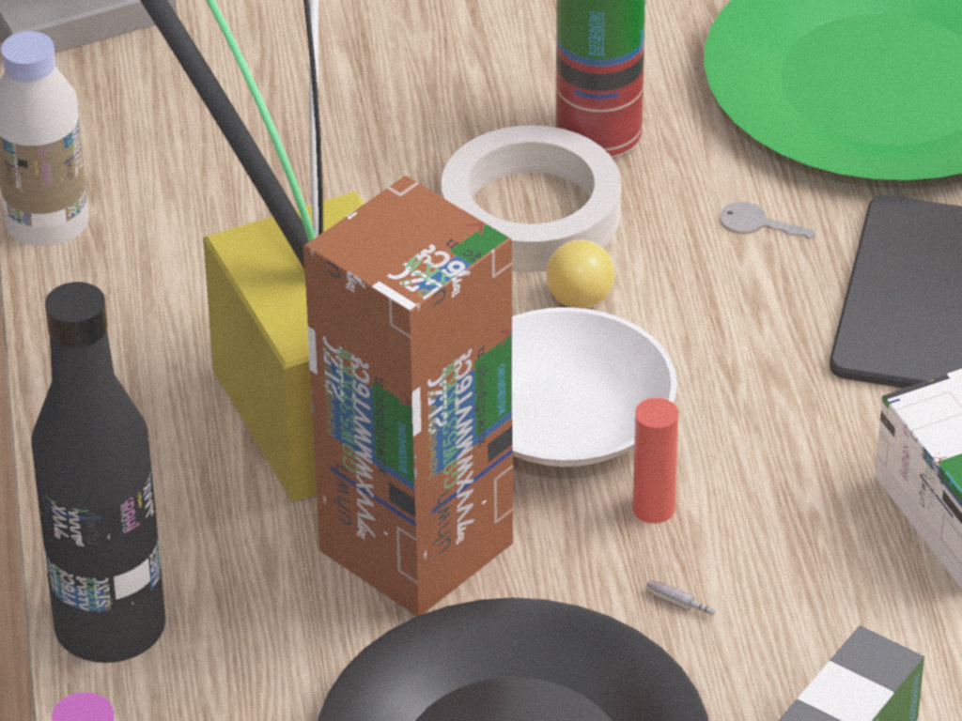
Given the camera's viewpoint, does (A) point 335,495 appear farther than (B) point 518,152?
No

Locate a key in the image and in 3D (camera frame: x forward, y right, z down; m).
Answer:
(755, 220), at (2.283, 0.164, -0.084)

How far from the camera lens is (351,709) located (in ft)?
6.51

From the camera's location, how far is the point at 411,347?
1.92 metres

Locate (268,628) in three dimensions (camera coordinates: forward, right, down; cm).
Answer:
(204.7, -11.4, 14.3)

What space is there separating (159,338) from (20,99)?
15.9cm

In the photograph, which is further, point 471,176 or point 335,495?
point 471,176

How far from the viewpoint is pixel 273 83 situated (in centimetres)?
238.7

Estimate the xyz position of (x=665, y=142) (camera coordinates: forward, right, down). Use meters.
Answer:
(2.342, 0.113, -0.134)

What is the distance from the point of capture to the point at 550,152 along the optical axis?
2309 mm

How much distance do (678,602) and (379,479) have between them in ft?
0.59

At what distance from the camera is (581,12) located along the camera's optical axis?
7.389 feet

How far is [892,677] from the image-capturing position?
195.0 centimetres

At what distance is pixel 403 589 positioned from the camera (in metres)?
2.05

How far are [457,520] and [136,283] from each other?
0.32 metres

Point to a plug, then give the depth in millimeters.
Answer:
(676, 596), 2051 millimeters

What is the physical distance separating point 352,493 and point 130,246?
31.4cm

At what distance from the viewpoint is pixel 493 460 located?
2032 mm
